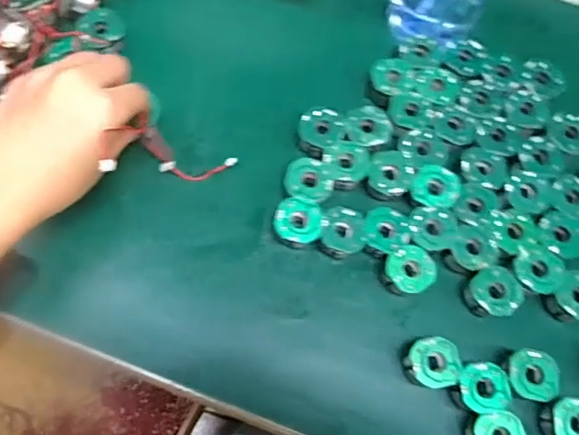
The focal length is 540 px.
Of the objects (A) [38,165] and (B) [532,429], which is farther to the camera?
(B) [532,429]

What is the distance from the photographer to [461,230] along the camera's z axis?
377mm

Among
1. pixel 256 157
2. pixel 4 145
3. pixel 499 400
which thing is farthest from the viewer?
pixel 256 157

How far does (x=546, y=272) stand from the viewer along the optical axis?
0.378 metres

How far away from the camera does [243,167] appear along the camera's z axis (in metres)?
0.393

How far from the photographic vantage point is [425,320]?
0.423 metres

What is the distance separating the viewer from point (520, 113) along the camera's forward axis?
0.417m

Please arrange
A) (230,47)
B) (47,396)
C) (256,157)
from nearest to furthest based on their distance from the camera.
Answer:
1. (256,157)
2. (230,47)
3. (47,396)

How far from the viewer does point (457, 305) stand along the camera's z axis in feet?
1.376

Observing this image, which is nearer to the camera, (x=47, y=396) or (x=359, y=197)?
(x=359, y=197)

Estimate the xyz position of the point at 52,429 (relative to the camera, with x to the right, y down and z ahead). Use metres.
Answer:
(-0.454, 0.405, 0.975)

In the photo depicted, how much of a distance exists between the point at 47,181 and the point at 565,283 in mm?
330

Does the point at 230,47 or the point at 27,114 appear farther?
the point at 230,47

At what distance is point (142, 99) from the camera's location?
34.0cm

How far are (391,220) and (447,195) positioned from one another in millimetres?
44

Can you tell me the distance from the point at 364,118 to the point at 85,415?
2.862ft

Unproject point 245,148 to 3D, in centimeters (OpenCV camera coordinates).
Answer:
(-3.3, -5.0, 40.4)

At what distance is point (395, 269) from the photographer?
1.198ft

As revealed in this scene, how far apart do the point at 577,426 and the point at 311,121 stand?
10.29 inches

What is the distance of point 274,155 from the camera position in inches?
15.85

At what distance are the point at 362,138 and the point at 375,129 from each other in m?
0.014

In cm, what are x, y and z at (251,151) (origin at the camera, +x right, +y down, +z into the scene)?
(-2.9, -4.8, 40.3)

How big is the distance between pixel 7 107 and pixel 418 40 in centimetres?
29.5
